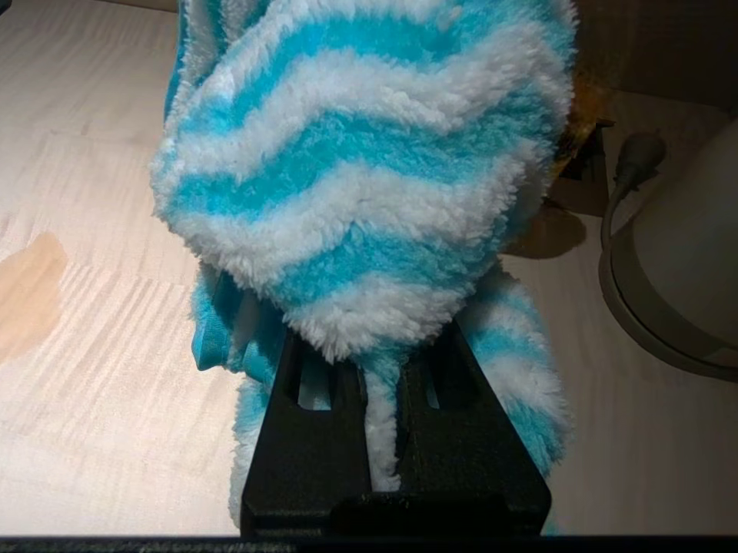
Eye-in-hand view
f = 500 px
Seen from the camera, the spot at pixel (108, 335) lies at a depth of 36 cm.
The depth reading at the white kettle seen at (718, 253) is 33 cm.
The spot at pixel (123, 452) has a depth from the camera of 32 cm.
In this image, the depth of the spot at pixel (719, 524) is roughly 34 cm.
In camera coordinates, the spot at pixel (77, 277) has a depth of 38 cm.
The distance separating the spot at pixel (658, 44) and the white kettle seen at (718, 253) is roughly 30 cm.
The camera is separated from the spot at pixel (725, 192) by 31 cm.
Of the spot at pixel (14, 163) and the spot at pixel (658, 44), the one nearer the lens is the spot at pixel (14, 163).
